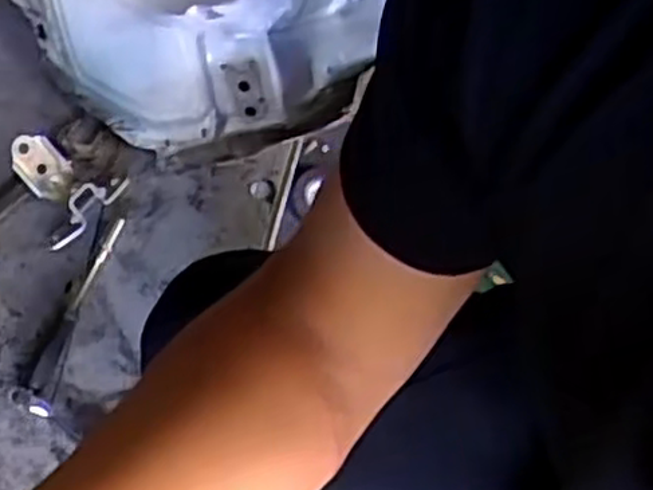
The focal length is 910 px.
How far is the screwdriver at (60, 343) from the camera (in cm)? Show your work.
Opposite edges: (117, 218), (39, 417)
Actual size across the line of sight ≈ 20.6 cm
Size in pixels = √((117 - 39)² + (417 - 218)²) = 214 px
Distance from the camera = focal length · actual size / size in pixels = 910 · 20.6 / 214 = 87.6 cm
